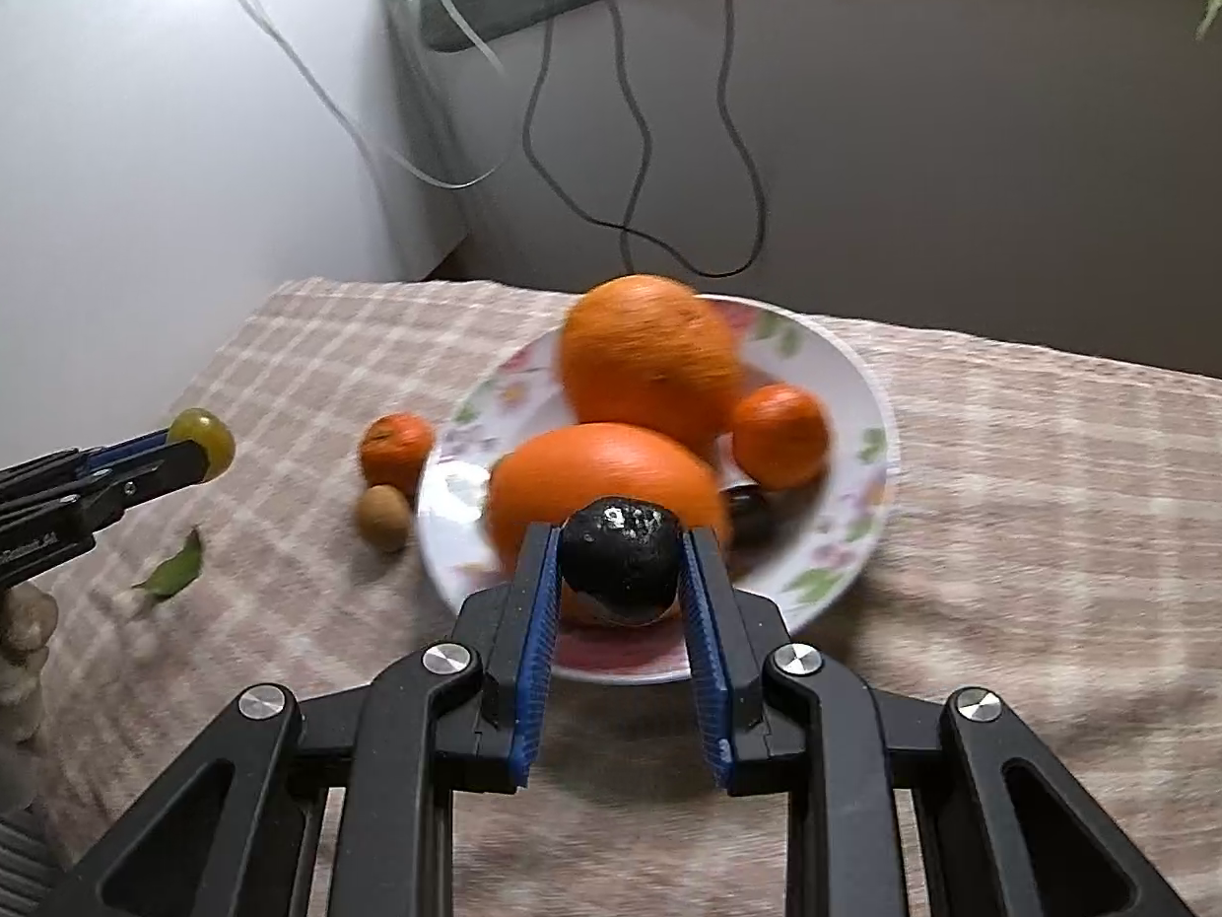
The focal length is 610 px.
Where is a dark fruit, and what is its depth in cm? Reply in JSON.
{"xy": [617, 543], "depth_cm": 11.2}
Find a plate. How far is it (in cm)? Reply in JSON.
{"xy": [831, 526], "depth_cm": 18.9}
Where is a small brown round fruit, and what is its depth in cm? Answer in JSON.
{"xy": [381, 508], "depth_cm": 24.4}
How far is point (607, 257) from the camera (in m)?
0.675
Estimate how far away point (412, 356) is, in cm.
35.9
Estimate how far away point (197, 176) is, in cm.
42.1
